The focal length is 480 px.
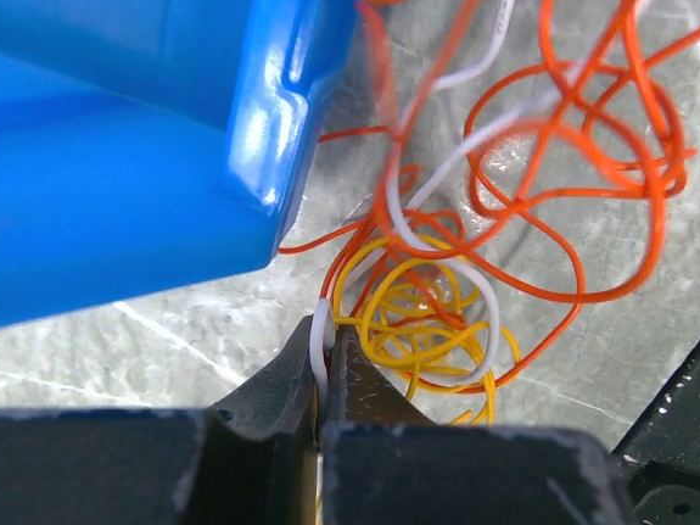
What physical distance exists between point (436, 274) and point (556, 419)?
0.079 m

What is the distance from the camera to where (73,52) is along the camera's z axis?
0.476ft

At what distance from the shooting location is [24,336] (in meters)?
0.194

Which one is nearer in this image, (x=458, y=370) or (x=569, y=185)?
(x=569, y=185)

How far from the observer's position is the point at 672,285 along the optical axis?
15.6cm

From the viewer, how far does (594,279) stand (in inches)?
6.21

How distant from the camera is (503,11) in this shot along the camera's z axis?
0.430 ft

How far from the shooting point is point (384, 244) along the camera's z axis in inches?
6.17

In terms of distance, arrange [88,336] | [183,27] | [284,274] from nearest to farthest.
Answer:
[183,27]
[284,274]
[88,336]

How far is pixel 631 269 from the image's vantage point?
0.508ft

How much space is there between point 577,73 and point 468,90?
30 millimetres

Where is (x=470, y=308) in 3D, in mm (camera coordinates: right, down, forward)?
(42, 16, 166)

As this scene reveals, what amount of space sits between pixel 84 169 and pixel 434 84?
0.096 metres

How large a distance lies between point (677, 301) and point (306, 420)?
143 mm

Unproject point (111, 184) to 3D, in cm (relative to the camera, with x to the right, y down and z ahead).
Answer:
(-4.7, -1.5, 9.4)

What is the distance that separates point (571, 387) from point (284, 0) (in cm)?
16.0

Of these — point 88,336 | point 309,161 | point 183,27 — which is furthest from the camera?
point 88,336

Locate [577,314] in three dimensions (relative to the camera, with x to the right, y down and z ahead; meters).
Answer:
(0.079, 0.018, 0.163)

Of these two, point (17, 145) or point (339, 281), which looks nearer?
point (17, 145)

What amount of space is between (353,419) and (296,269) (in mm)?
97

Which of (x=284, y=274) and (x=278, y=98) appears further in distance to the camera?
(x=284, y=274)

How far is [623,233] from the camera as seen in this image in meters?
0.151

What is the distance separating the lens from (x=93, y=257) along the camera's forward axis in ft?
0.240
